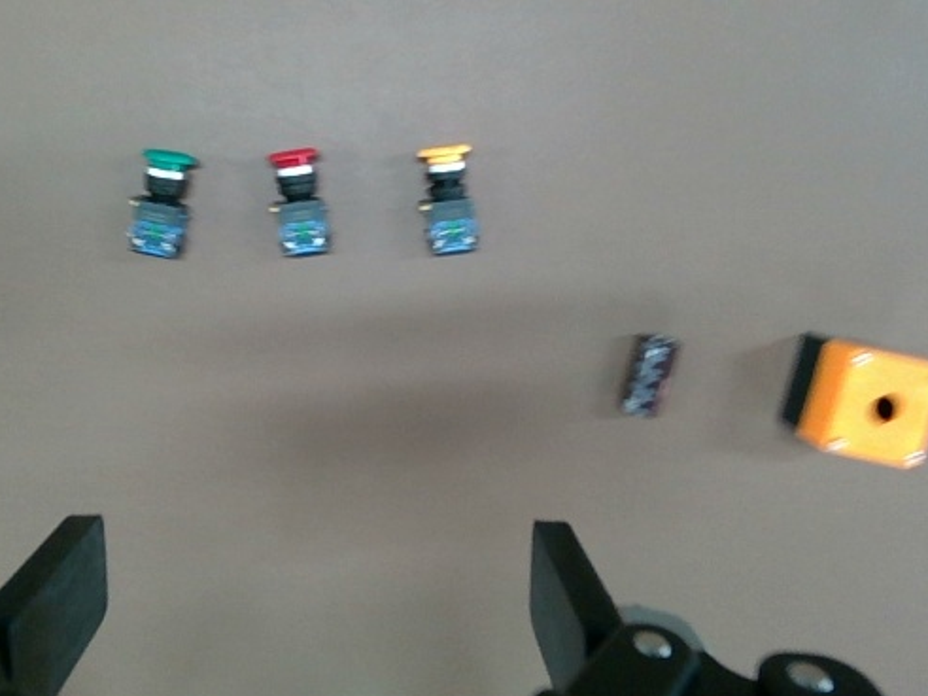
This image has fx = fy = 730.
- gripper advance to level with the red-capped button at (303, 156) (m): 0.39
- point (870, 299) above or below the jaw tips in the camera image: above
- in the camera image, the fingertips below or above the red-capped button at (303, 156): below
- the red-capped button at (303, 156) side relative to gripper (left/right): left
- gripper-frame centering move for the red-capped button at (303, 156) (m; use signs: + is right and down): -0.04, -0.10
